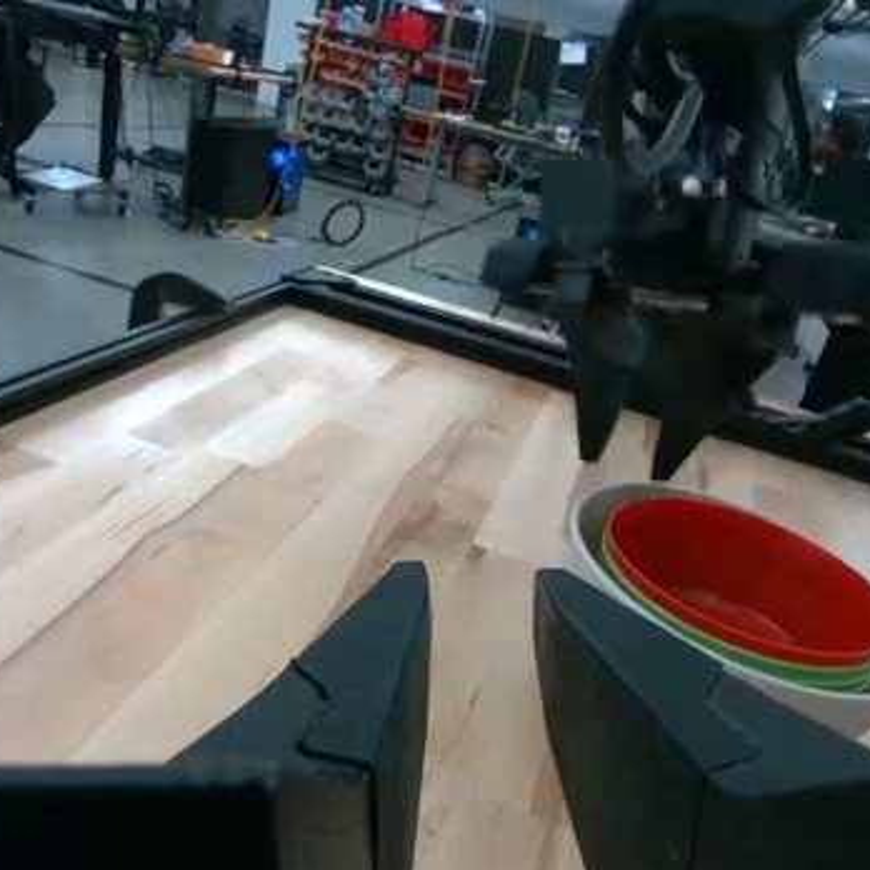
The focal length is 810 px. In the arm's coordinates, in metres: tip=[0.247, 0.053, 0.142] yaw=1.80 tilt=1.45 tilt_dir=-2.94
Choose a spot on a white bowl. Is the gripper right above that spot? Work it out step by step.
White bowl: at (866, 708)
Spot straight below the gripper: below the picture
Error right in the picture ≈ 0.167 m
Error up in the picture ≈ 0.113 m
Picture right, in the arm's axes = (cos(yaw), sin(yaw)) = (cos(1.80), sin(1.80)) = (-0.227, 0.974)
Picture up, in the arm's axes = (-sin(yaw), cos(yaw)) = (-0.974, -0.227)
Move = error right × picture right + error up × picture up = 0.167 × (-0.227, 0.974) + 0.113 × (-0.974, -0.227) = (-0.148, 0.137) m
New position = tip + move = (0.247, 0.053) + (-0.148, 0.137) = (0.099, 0.190) m
Distance to move = √((-0.148)² + 0.137²) = 0.202 m
Lined up (within 0.02 m)? 0.202 ≥ 0.02, so no
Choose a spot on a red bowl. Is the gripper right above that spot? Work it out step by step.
Red bowl: at (743, 578)
Spot straight below the gripper: below the picture
Error right in the picture ≈ 0.167 m
Error up in the picture ≈ 0.210 m
Picture right, in the arm's axes = (cos(yaw), sin(yaw)) = (cos(1.80), sin(1.80)) = (-0.227, 0.974)
Picture up, in the arm's axes = (-sin(yaw), cos(yaw)) = (-0.974, -0.227)
Move = error right × picture right + error up × picture up = 0.167 × (-0.227, 0.974) + 0.210 × (-0.974, -0.227) = (-0.242, 0.115) m
New position = tip + move = (0.247, 0.053) + (-0.242, 0.115) = (0.005, 0.168) m
Distance to move = √((-0.242)² + 0.115²) = 0.268 m
Lined up (within 0.02 m)? 0.268 ≥ 0.02, so no
